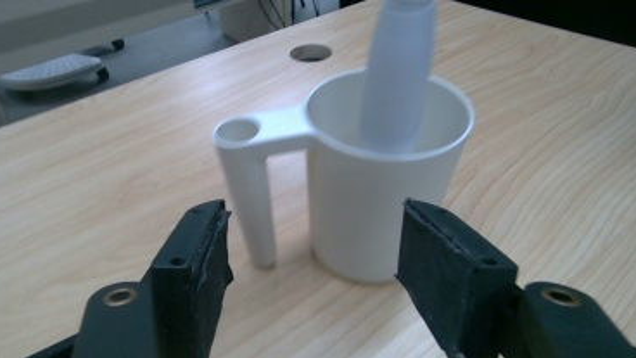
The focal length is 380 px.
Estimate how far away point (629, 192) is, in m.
0.25
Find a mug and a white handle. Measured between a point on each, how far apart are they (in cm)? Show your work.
Mug: at (362, 180), depth ≈ 16.3 cm
White handle: at (254, 135), depth ≈ 17.0 cm
Gap in the image plane ≈ 5.1 cm
Depth gap = 17.0 − 16.3 = 0.7 cm
Total distance = √(gap in the image plane² + depth gap²) = √(5.1² + 0.7²) = 5.1 cm
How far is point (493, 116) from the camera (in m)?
0.32
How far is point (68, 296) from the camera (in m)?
0.23
